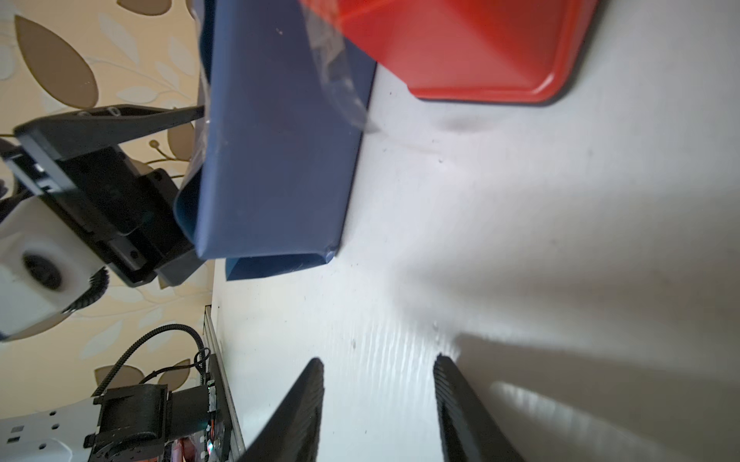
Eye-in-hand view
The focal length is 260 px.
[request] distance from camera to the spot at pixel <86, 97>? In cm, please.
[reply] 54.1
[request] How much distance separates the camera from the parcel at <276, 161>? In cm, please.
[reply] 12.6
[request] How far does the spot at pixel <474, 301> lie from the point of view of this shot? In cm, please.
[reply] 9.0
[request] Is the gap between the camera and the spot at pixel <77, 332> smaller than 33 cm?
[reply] no
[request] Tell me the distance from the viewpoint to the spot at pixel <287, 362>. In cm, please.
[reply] 21.2
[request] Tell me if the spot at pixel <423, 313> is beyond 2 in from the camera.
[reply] yes
